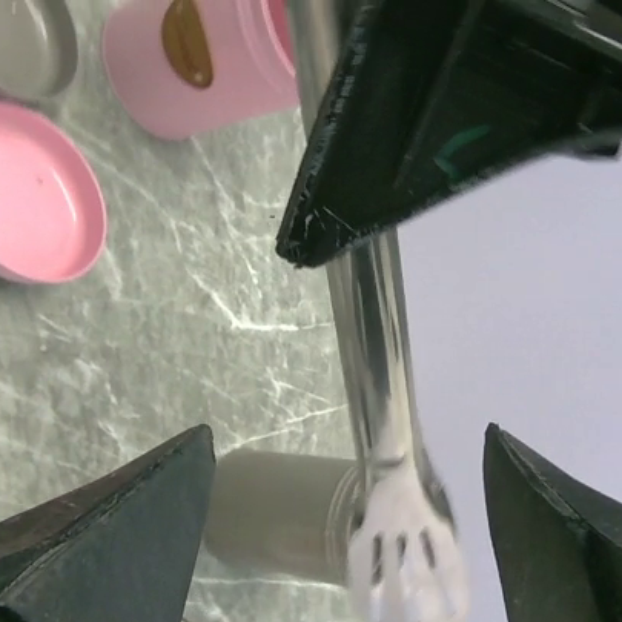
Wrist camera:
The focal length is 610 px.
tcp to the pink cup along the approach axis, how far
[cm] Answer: Roughly 32.5 centimeters.
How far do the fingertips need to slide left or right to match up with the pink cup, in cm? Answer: Looks like 7.3 centimeters left.
